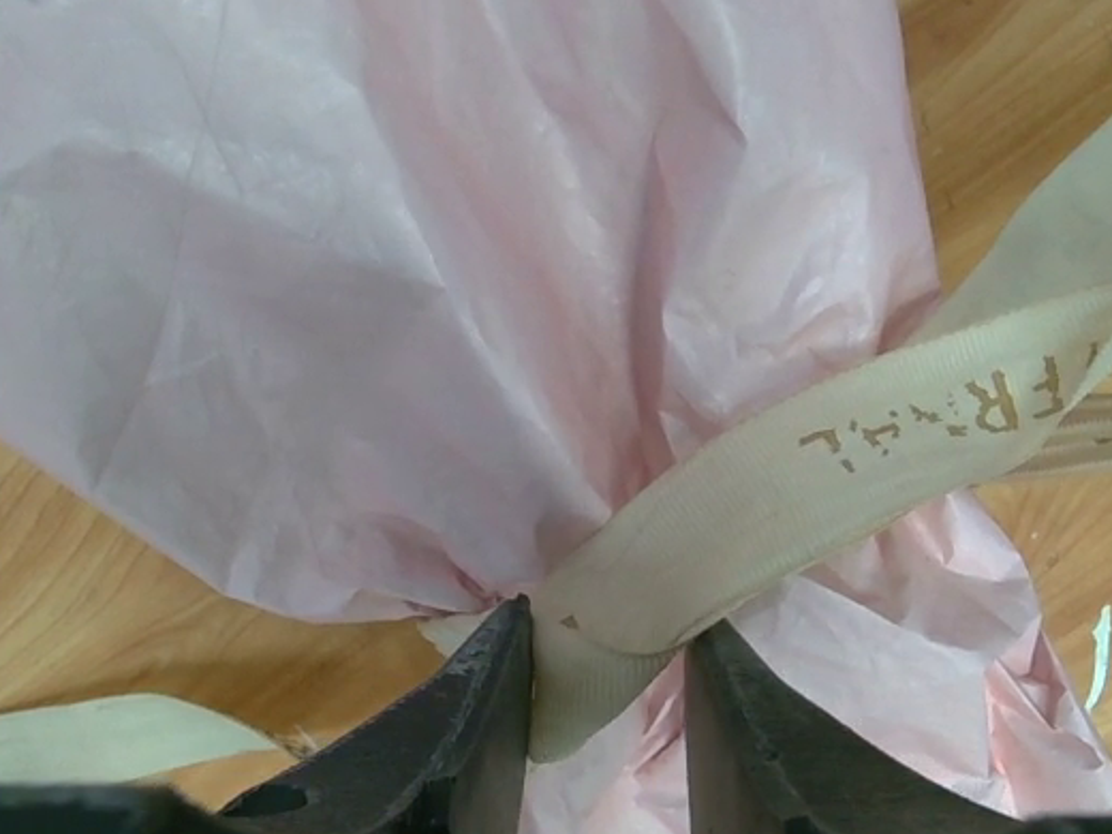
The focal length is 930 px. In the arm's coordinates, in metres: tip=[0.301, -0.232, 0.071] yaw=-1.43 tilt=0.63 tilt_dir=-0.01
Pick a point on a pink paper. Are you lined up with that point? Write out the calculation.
Pink paper: at (358, 261)
Spot straight below the gripper: (609, 619)
Error right in the image ~ -0.034 m
Error up in the image ~ 0.055 m
Image right, in the arm's axes = (cos(yaw), sin(yaw)) = (cos(-1.43), sin(-1.43)) = (0.140, -0.990)
Image up, in the arm's axes = (-sin(yaw), cos(yaw)) = (0.990, 0.140)
Move = error right * image right + error up * image up = -0.034 * (0.140, -0.990) + 0.055 * (0.990, 0.140) = (0.050, 0.041) m
Target = tip + move = (0.301, -0.232) + (0.050, 0.041) = (0.351, -0.191) m
Distance to move = sqrt(0.050**2 + 0.041**2) = 0.065 m
Lined up (within 0.02 m)? 0.065 >= 0.02, so no
